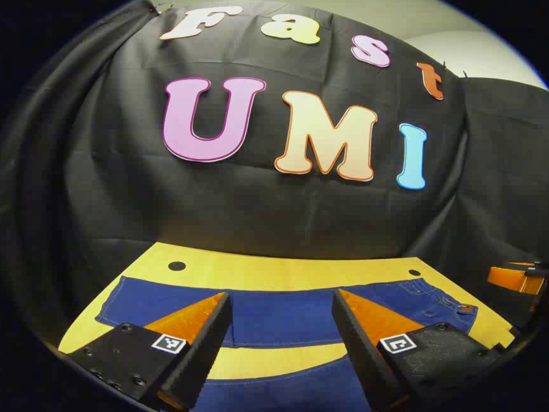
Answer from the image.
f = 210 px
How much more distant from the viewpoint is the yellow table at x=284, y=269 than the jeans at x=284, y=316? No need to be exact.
22 centimeters more distance.
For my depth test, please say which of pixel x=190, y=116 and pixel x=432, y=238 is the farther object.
Pixel x=432, y=238 is more distant.
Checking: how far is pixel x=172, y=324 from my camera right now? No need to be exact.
9 centimeters.
